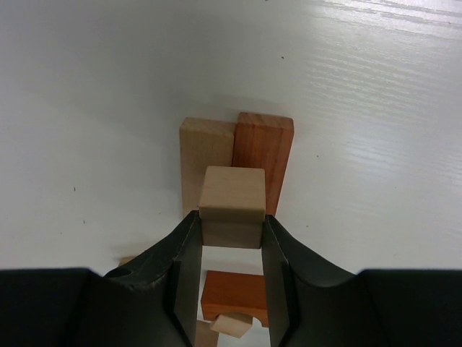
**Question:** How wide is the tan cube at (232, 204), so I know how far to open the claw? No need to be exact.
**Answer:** 3 centimetres

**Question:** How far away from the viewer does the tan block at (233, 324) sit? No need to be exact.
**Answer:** 24 centimetres

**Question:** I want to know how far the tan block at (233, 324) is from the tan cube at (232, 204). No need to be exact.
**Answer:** 16 centimetres

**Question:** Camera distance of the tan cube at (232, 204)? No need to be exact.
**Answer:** 13 centimetres

